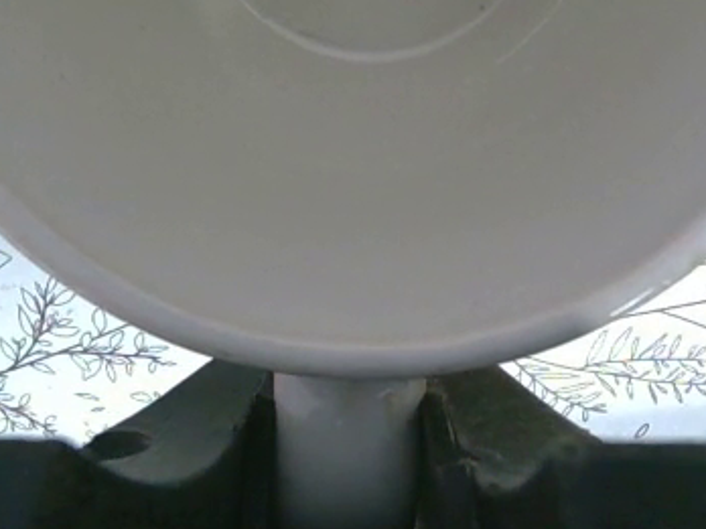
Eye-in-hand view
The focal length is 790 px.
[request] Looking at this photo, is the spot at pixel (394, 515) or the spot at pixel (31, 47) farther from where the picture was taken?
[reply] the spot at pixel (394, 515)
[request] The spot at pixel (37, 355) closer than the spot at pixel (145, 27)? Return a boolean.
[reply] false
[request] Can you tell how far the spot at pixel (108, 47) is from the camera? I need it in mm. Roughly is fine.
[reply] 92 mm
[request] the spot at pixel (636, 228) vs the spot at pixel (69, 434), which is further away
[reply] the spot at pixel (69, 434)
